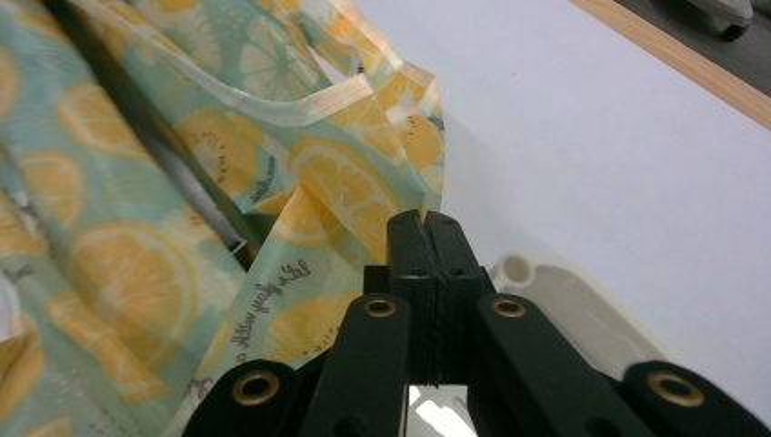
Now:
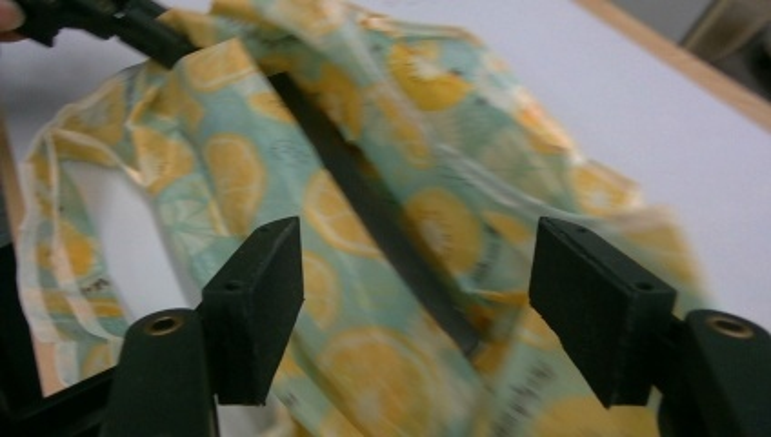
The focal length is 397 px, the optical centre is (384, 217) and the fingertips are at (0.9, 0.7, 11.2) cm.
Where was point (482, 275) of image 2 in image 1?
[261, 194]
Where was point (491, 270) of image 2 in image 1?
[269, 187]
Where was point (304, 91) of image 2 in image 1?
[79, 15]
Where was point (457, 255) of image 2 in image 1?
[234, 176]
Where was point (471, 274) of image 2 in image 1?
[250, 193]
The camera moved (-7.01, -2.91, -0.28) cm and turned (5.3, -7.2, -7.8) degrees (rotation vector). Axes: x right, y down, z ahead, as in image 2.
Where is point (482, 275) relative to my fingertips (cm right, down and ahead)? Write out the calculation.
Match in image 1: (261, 194)
Lens distortion: small
With the camera's turn undone = (261, 194) rotated by (-5.3, 7.2, 7.8) degrees = (316, 218)
Parallax in x = 316 - 482 = -166 px
Pixels from centre = 316 - 384 = -68 px
Depth = (focal length * move right - pixels from centre * move ahead) / parallax = (397 * (-7.01) - (-68) * (-0.28)) / (-166) = (-2782.97 - 19.04) / (-166) = -2802.01 / (-166) = 16.9 cm
Right of the camera = (x - centre x) * depth / focal length = (482 - 384) * 16.9 / 397 = 4.2 cm
Down from the camera = (y - centre y) * depth / focal length = (275 - 217) * 16.9 / 397 = 2.5 cm
Offset = (right, down, depth) - fingertips = (4.2, 2.5, 16.9) - (0.9, 0.7, 11.2) = (3.3, 1.8, 5.7) cm
If I closed now, would that point be between the fingertips? no
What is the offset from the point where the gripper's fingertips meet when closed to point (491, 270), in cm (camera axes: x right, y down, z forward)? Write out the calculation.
Match in image 1: (269, 187)
Lens distortion: small
With the camera's turn undone = (269, 187) rotated by (-5.3, 7.2, 7.8) degrees = (324, 213)
Parallax in x = 324 - 491 = -167 px
Pixels from centre = 324 - 384 = -60 px
Depth = (focal length * move right - pixels from centre * move ahead) / parallax = (397 * (-7.01) - (-60) * (-0.28)) / (-167) = (-2782.97 - 16.8) / (-167) = -2799.77 / (-167) = 16.8 cm
Right of the camera = (x - centre x) * depth / focal length = (491 - 384) * 16.8 / 397 = 4.5 cm
Down from the camera = (y - centre y) * depth / focal length = (270 - 217) * 16.8 / 397 = 2.2 cm
Offset = (right, down, depth) - fingertips = (4.5, 2.2, 16.8) - (0.9, 0.7, 11.2) = (3.6, 1.5, 5.6) cm
If I closed now, would that point be between the fingertips? no
